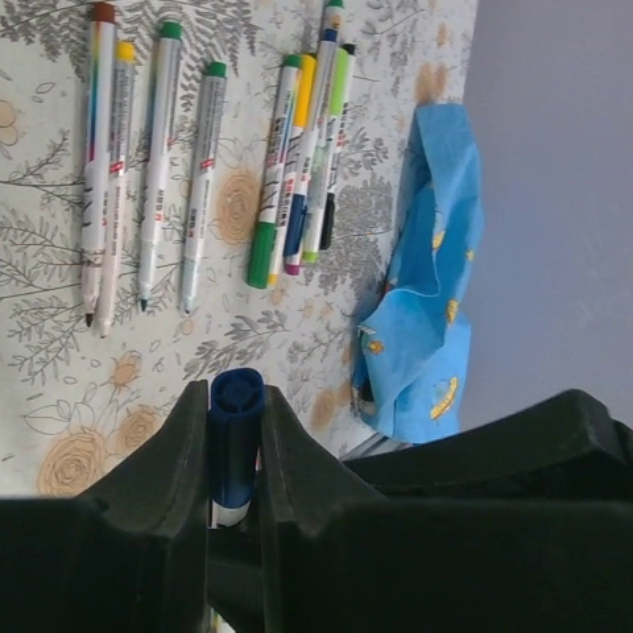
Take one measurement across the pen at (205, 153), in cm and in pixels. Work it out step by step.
True span ~ 12.9 cm
Endpoints: (186, 313), (216, 63)
Apparent span = sqrt((216 - 186)**2 + (313 - 63)**2) = 252 px
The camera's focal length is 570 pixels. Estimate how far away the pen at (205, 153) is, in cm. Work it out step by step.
Depth = focal length * true span / apparent span = 570 * 12.9 / 252 = 29.2 cm
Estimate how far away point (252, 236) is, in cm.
35.3
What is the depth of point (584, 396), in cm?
14.3
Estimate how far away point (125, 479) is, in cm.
8.4
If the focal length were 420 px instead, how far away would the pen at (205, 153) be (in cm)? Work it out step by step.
Depth = focal length * true span / apparent span = 420 * 12.9 / 252 = 21.5 cm
